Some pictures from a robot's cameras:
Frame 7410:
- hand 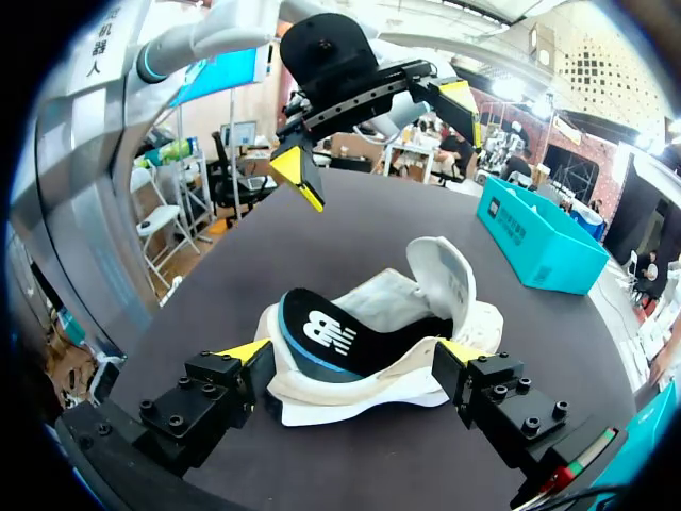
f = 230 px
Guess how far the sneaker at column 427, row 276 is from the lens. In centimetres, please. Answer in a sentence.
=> In this image, the depth of the sneaker at column 427, row 276 is roughly 18 centimetres.
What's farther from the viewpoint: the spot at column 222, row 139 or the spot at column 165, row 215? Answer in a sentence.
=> Of the spot at column 222, row 139 and the spot at column 165, row 215, the more remote from the camera is the spot at column 222, row 139.
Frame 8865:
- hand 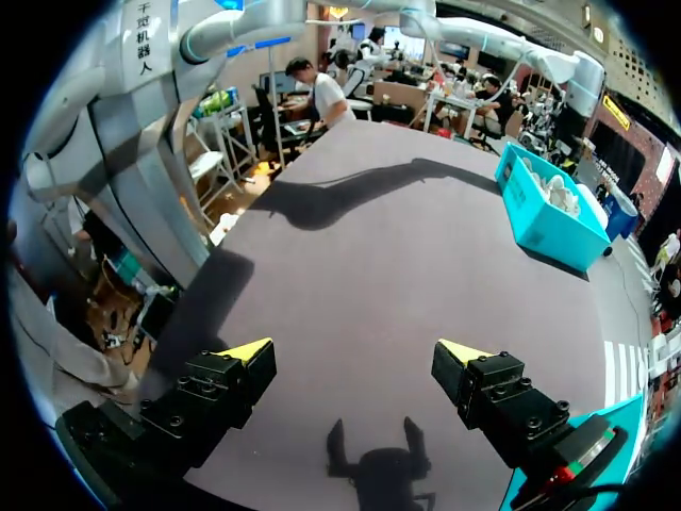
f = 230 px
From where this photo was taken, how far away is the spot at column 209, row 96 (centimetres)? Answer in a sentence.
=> The distance from the camera to the spot at column 209, row 96 comes out to 124 centimetres.
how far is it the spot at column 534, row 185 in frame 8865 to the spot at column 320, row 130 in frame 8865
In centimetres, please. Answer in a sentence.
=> Going straight from the spot at column 534, row 185 in frame 8865 to the spot at column 320, row 130 in frame 8865 covers 171 centimetres.
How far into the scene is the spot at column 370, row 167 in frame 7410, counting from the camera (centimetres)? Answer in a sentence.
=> Measured from the camera, the spot at column 370, row 167 in frame 7410 is 243 centimetres away.
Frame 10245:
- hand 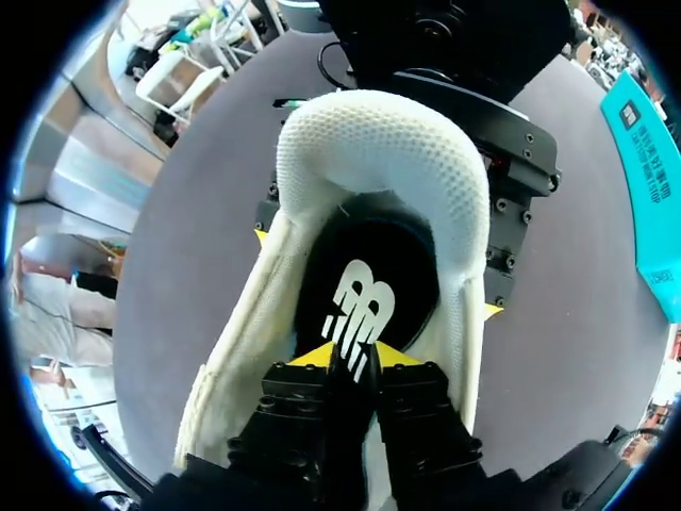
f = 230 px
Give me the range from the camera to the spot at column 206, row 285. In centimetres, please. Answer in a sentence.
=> From where the picture was taken, the spot at column 206, row 285 is about 16 centimetres away.
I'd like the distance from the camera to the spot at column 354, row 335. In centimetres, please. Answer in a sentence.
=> The picture puts the spot at column 354, row 335 at a depth of 10 centimetres.
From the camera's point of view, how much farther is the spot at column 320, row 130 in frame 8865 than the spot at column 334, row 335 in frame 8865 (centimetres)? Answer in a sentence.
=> Seen from the camera, the spot at column 320, row 130 in frame 8865 lies further off than the spot at column 334, row 335 in frame 8865 by about 132 centimetres.
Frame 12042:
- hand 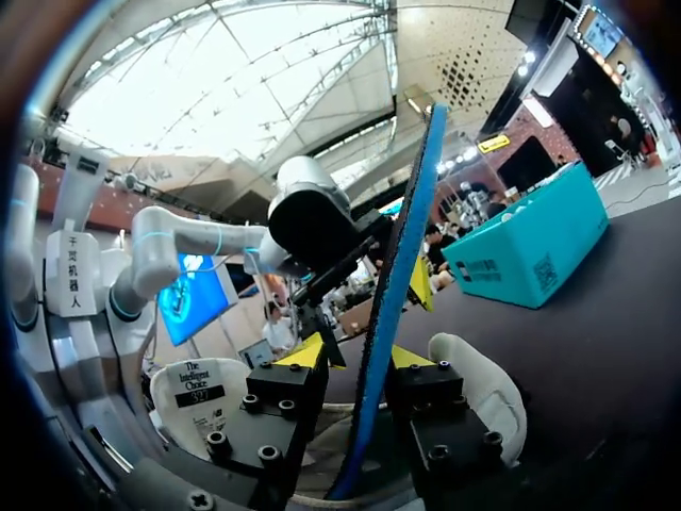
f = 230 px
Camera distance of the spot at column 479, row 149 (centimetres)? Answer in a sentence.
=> The spot at column 479, row 149 appears at a camera distance of 465 centimetres.
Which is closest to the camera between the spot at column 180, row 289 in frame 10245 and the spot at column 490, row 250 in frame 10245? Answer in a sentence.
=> Comparing the spot at column 180, row 289 in frame 10245 with the spot at column 490, row 250 in frame 10245, the nearer to the camera is the spot at column 490, row 250 in frame 10245.
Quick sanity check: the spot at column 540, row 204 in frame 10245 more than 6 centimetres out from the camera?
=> yep
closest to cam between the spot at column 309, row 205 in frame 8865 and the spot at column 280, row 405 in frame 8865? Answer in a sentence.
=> Of the spot at column 280, row 405 in frame 8865 and the spot at column 309, row 205 in frame 8865, the one nearer the lens is the spot at column 280, row 405 in frame 8865.
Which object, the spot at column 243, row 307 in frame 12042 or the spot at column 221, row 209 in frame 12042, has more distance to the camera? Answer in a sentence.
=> Between the spot at column 243, row 307 in frame 12042 and the spot at column 221, row 209 in frame 12042, the more distant from the lens is the spot at column 221, row 209 in frame 12042.
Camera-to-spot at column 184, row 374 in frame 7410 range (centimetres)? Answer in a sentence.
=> The distance from the camera to the spot at column 184, row 374 in frame 7410 is 18 centimetres.
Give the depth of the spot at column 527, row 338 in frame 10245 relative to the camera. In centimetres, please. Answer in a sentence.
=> The depth at the spot at column 527, row 338 in frame 10245 is 12 centimetres.
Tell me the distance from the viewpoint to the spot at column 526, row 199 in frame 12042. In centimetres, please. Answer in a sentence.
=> The distance from the camera to the spot at column 526, row 199 in frame 12042 is 48 centimetres.
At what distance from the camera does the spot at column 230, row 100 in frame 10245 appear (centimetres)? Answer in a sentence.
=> From the look of it, the spot at column 230, row 100 in frame 10245 is 21 centimetres from the camera.
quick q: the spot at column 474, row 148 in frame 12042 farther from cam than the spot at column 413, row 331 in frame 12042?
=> yep
